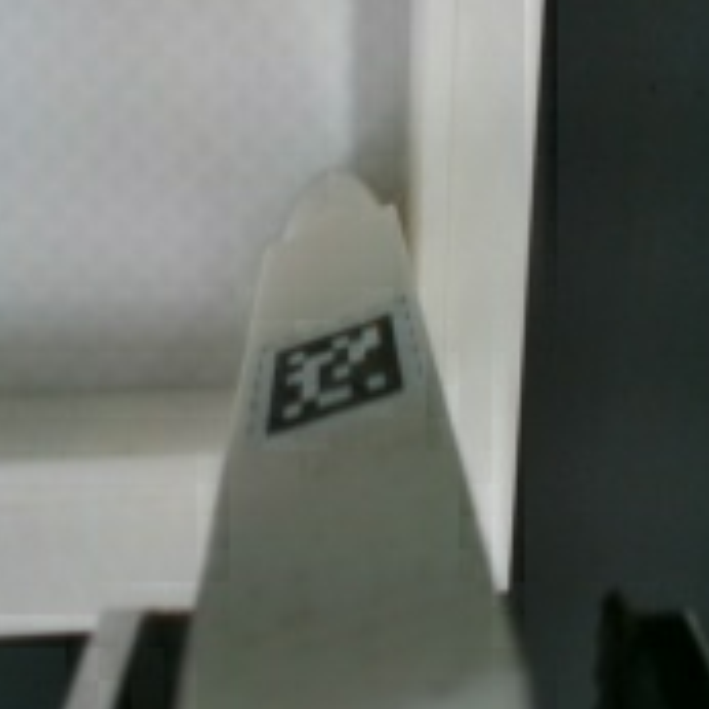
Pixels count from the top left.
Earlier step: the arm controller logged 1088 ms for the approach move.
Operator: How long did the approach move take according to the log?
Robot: 1088 ms
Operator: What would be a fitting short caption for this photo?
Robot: Tagged tapered part by a white corner
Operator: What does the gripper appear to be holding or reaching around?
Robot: A pale, tapered piece
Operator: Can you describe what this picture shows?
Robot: A pale tapered piece with a black-and-white square marker points toward the inside corner of a white frame, with a dark surface to the right.
Operator: Okay, the spot at (x=247, y=395) versus the spot at (x=252, y=629): which one's closer to the camera?
Robot: spot at (x=252, y=629)
Operator: Report the point-to-point distance between the leg @ (x=346, y=559) and the spot at (x=247, y=395). (in inches) Leave out the unit.
Robot: 1.4
Operator: what depth is the leg @ (x=346, y=559) at
(in inches) Leave out the unit.
Robot: 2.7
